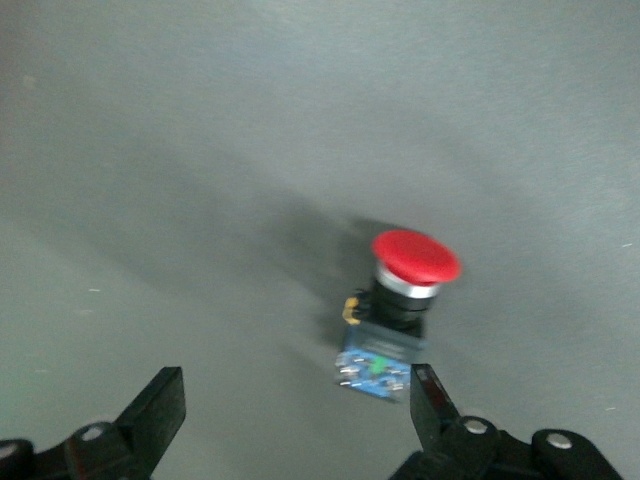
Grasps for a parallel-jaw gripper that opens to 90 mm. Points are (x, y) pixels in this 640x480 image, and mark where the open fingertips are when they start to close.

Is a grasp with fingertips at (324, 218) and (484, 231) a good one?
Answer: No

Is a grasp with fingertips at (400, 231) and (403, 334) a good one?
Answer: No

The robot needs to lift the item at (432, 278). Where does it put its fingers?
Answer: [[327, 288], [445, 332]]

